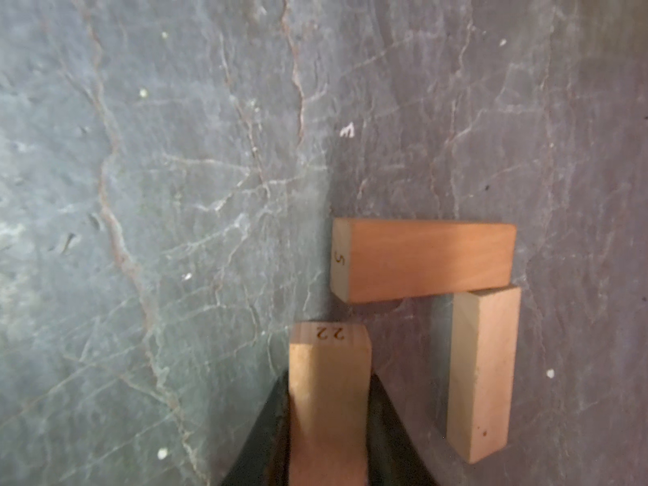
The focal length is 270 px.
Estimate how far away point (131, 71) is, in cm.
7.1
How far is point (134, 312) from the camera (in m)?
0.078
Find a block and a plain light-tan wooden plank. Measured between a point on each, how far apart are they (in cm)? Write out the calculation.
Block: at (401, 258), depth ~ 9.3 cm
Plain light-tan wooden plank: at (485, 311), depth ~ 11.4 cm
Offset in the image plane ~ 4.6 cm
Depth offset = 11.4 - 9.3 = 2.1 cm
Distance = sqrt(offset in the image plane**2 + depth offset**2) = sqrt(4.6**2 + 2.1**2) = 5.1 cm
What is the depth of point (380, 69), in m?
0.097
